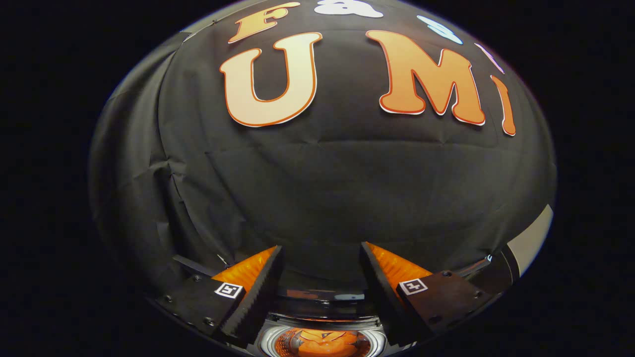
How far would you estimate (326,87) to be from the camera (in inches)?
13.24

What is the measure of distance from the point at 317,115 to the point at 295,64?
19.0 cm

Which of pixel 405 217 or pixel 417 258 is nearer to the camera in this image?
pixel 405 217

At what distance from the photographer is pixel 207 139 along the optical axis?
0.449 meters

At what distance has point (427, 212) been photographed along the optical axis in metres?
0.430

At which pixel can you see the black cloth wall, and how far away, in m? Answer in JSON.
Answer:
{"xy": [317, 188], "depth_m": 0.460}

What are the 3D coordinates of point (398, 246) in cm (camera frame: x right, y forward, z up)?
(27.5, 50.0, -25.2)

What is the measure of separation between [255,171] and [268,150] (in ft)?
0.303

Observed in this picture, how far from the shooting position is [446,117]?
1.008 feet

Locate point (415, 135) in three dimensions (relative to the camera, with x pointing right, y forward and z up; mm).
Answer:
(242, 351, 146)

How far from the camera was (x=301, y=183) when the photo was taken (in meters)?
0.463

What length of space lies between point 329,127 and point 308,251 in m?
0.508

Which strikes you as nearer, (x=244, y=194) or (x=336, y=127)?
(x=336, y=127)

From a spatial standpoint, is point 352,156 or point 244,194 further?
point 244,194

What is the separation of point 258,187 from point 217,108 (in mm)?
347

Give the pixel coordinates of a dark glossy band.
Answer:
(322, 297)

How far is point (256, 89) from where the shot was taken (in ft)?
1.178

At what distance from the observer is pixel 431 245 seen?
47.8 cm

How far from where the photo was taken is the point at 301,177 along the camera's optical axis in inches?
17.89
